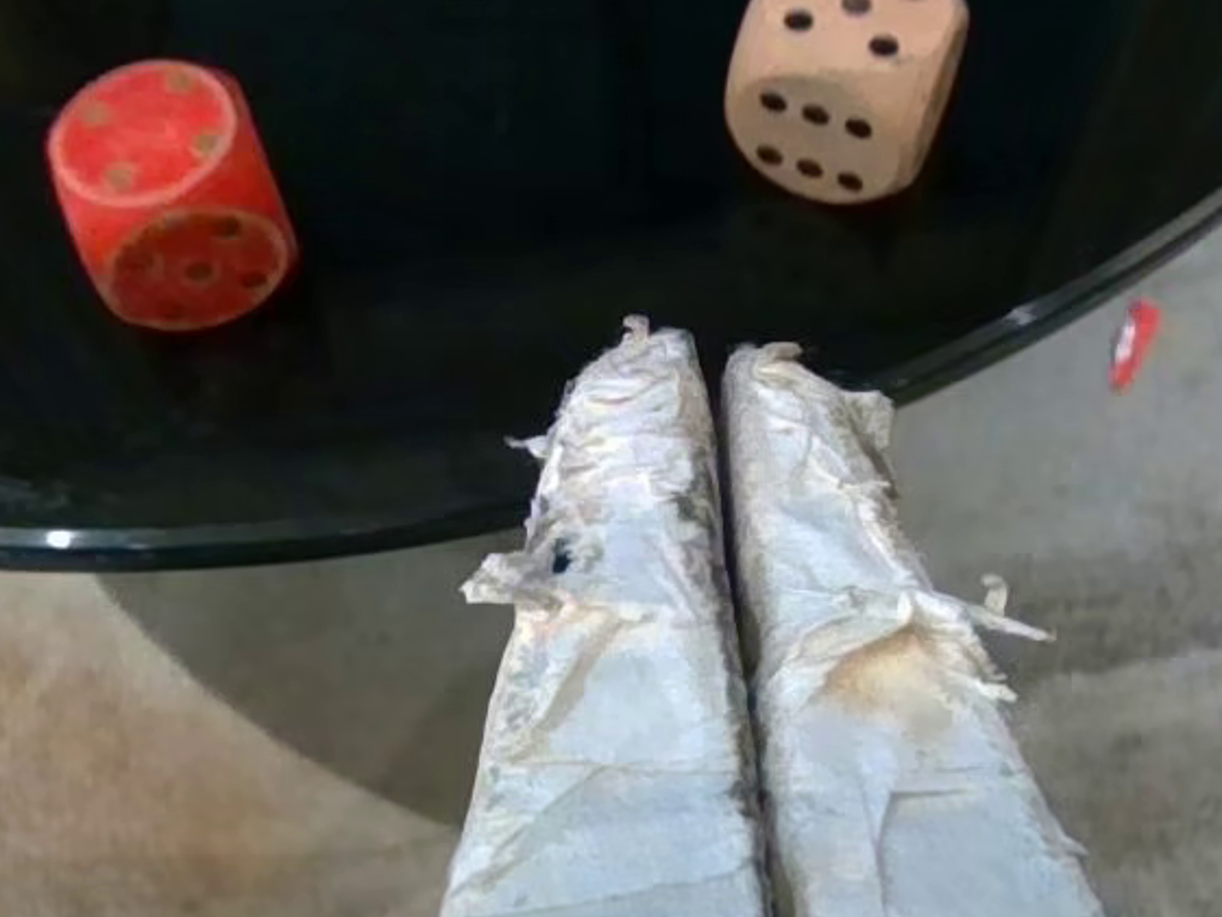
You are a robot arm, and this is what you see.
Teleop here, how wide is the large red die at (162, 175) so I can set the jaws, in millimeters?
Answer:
49 millimeters
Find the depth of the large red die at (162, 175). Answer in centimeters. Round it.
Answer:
33 centimeters
